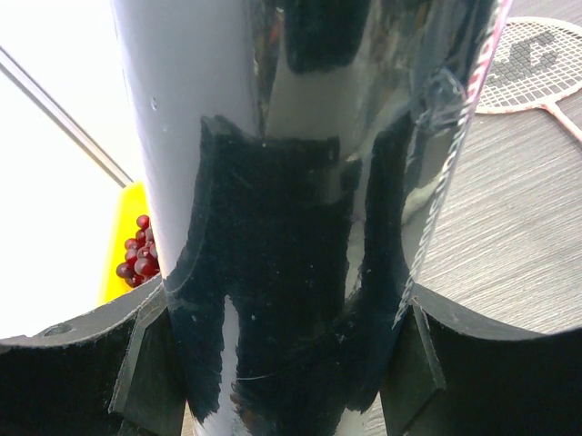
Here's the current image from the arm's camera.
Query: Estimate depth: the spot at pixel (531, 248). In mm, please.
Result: About 334 mm
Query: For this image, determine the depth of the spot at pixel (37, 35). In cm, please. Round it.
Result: About 55 cm
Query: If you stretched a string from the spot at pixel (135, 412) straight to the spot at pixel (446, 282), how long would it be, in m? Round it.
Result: About 0.33 m
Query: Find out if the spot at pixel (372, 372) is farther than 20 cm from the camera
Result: No
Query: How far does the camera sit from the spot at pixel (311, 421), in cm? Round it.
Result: About 9 cm
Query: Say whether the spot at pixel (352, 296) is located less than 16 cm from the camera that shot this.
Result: Yes
